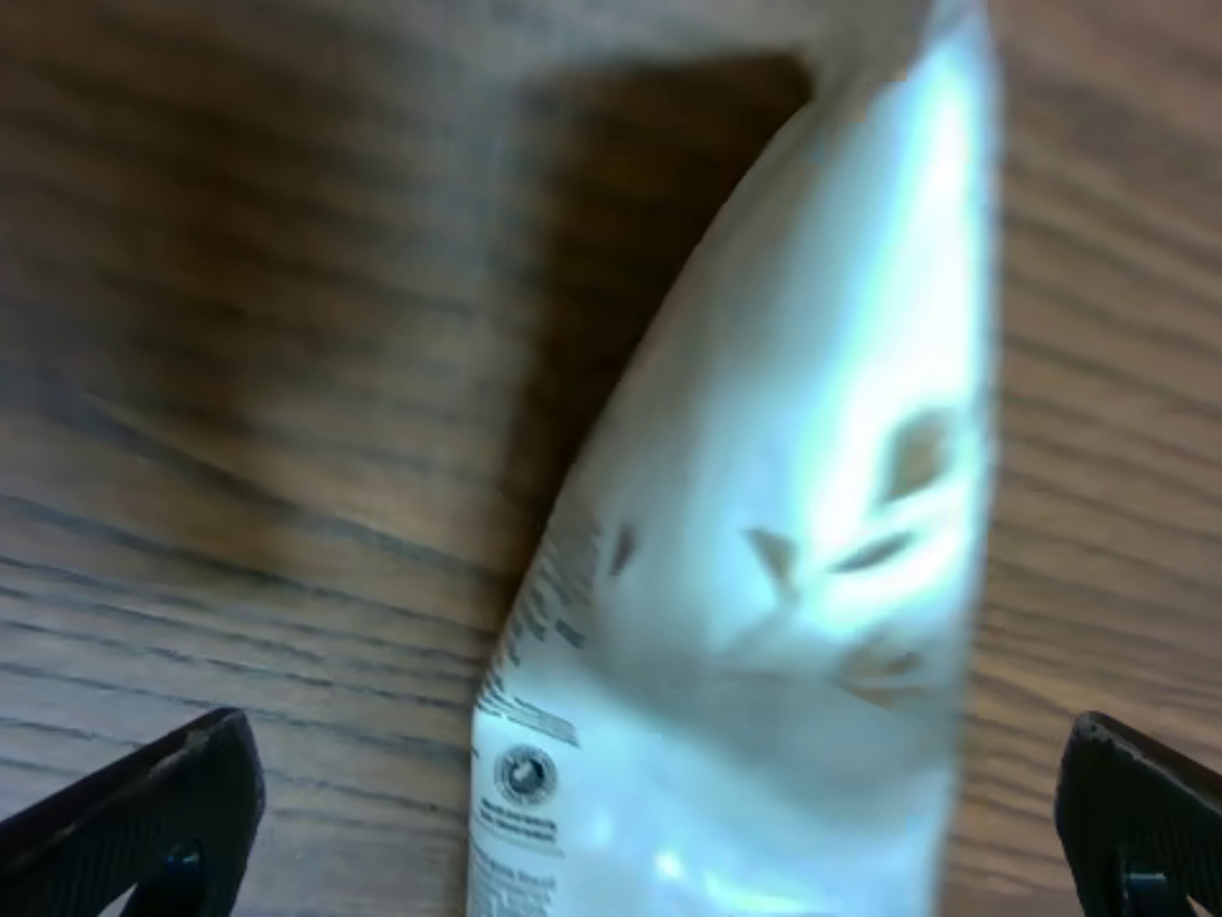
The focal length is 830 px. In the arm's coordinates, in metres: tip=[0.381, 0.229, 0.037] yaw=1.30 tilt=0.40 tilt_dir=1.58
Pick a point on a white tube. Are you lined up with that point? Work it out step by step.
White tube: at (754, 612)
Spot straight below the gripper: (623, 710)
Offset right in the picture ≈ 0.015 m
Offset up in the picture ≈ 0.014 m
Picture right, in the arm's axes = (cos(yaw), sin(yaw)) = (cos(1.30), sin(1.30)) = (0.267, 0.964)
Picture up, in the arm's axes = (-sin(yaw), cos(yaw)) = (-0.964, 0.267)
Move = offset right × picture right + offset up × picture up = 0.015 × (0.267, 0.964) + 0.014 × (-0.964, 0.267) = (-0.009, 0.018) m
New position = tip + move = (0.381, 0.229) + (-0.009, 0.018) = (0.372, 0.247) m
Length of the move = √((-0.009)² + 0.018²) = 0.02012 m
Lined up (within 0.02 m)? 0.02012 ≥ 0.02, so no
